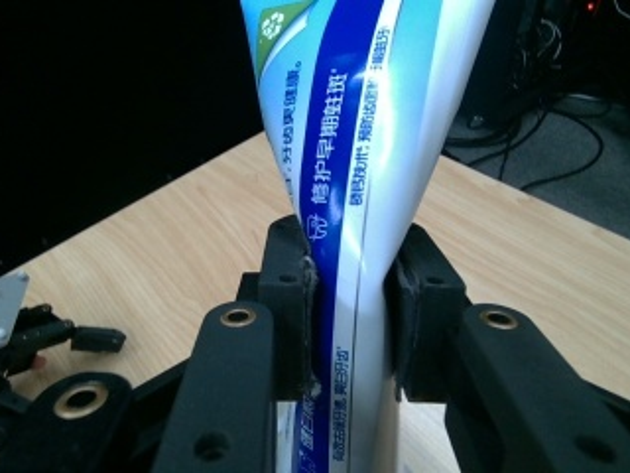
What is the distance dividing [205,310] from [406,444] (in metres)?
0.20

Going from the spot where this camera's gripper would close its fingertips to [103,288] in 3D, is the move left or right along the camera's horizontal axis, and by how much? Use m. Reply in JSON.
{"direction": "left", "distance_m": 0.218}

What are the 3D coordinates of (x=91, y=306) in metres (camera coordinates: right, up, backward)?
(-0.215, -0.067, -0.407)

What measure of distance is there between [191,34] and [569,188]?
120.9 cm

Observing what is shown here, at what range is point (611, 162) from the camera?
1.41 meters

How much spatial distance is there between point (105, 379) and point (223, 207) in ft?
1.43

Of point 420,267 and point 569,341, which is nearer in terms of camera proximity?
point 420,267

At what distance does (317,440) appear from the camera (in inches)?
3.34

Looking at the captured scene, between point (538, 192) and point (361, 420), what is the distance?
1458 millimetres

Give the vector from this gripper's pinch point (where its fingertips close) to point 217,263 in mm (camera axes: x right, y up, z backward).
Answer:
(-105, -20, -316)

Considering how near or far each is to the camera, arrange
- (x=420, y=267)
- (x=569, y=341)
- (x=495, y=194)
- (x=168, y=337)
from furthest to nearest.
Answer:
(x=495, y=194)
(x=168, y=337)
(x=569, y=341)
(x=420, y=267)

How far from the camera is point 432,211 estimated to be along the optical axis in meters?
0.45

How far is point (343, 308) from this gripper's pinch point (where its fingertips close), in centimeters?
3.2

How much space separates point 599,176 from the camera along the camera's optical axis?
137.4 centimetres

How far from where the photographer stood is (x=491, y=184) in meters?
0.46

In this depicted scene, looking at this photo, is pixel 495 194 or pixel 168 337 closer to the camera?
pixel 168 337

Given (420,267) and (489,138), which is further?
(489,138)

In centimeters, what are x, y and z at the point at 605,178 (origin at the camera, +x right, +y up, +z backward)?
(91.9, 18.4, -136.1)

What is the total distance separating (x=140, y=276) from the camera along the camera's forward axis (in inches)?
16.80

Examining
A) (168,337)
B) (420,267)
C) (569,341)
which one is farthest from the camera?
(168,337)

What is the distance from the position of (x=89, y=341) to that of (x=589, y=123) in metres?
1.78

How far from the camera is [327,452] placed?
84 mm

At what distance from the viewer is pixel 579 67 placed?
1628mm

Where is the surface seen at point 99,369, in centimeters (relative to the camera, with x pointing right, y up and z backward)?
(-18.4, -11.3, -36.1)

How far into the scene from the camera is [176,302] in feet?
1.31

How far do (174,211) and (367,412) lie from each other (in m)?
0.45

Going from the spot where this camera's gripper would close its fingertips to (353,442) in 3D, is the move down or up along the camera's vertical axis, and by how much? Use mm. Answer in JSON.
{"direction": "down", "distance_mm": 34}
